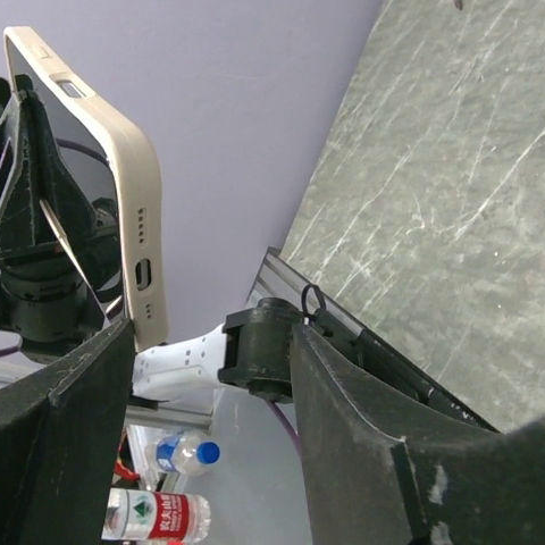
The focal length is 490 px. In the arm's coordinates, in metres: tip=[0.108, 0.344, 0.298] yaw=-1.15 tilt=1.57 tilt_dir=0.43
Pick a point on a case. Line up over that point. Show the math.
Case: at (139, 216)
Spot straight below the gripper: (210, 332)
Error right in the image: about 0.025 m, after correcting for the viewing angle (in raw pixels, the point is left of the landing spot)
Error up in the image: about 0.013 m
Image right, in the arm's axes = (cos(yaw), sin(yaw)) = (cos(-1.15), sin(-1.15)) = (0.408, -0.913)
Image up, in the arm's axes = (-sin(yaw), cos(yaw)) = (0.913, 0.408)
Move = error right * image right + error up * image up = 0.025 * (0.408, -0.913) + 0.013 * (0.913, 0.408) = (0.022, -0.018) m
Target = tip + move = (0.108, 0.344) + (0.022, -0.018) = (0.130, 0.326) m
Length of the move = sqrt(0.022^2 + (-0.018)^2) = 0.028 m
Lined up before moving (within 0.02 m)? 0.028 >= 0.02, so no
